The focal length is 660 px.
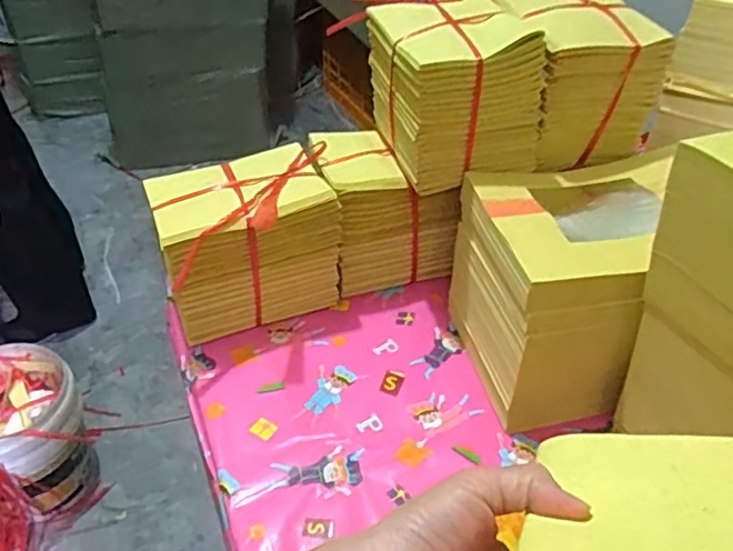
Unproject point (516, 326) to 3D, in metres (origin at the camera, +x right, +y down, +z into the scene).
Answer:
(0.121, 0.041, 0.531)

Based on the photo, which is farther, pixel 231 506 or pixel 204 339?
pixel 204 339

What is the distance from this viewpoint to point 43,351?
1303 millimetres

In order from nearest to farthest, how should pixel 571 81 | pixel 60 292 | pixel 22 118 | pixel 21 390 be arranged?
pixel 571 81, pixel 21 390, pixel 60 292, pixel 22 118

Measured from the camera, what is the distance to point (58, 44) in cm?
222.3

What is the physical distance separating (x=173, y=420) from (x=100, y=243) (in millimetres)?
689

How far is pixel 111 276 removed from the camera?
6.052ft

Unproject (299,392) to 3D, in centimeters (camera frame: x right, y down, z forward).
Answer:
(-6.2, 10.8, 61.1)

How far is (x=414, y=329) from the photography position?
67.0 centimetres

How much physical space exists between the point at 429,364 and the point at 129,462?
99.5 centimetres

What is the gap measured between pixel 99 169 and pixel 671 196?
6.759 ft

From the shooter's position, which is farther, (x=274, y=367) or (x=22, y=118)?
(x=22, y=118)

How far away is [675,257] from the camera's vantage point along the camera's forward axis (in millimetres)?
467

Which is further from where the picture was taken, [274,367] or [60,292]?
[60,292]

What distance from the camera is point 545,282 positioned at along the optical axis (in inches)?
19.64

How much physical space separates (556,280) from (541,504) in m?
0.236

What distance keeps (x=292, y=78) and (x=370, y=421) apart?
2.063 metres

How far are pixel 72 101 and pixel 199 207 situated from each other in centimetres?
202.1

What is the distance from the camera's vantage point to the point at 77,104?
2.355m

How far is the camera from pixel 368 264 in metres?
0.684

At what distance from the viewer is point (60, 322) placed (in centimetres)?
164.4

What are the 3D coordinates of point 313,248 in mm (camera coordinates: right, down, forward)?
(-51, -26, 634)

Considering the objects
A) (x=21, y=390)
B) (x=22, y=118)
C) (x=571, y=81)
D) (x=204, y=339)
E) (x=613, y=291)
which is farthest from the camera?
(x=22, y=118)
